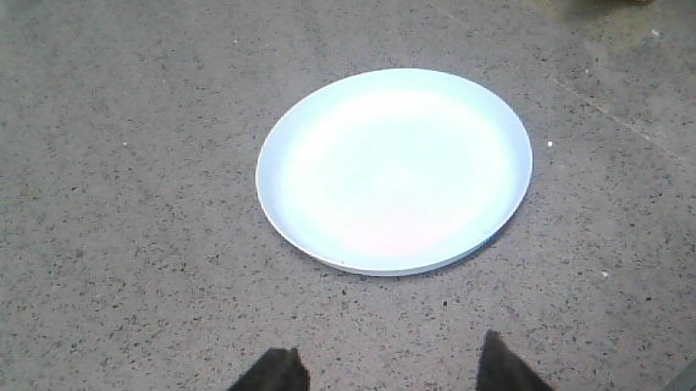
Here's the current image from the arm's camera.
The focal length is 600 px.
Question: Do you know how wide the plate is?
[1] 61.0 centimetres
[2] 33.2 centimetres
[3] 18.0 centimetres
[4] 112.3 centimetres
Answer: 3

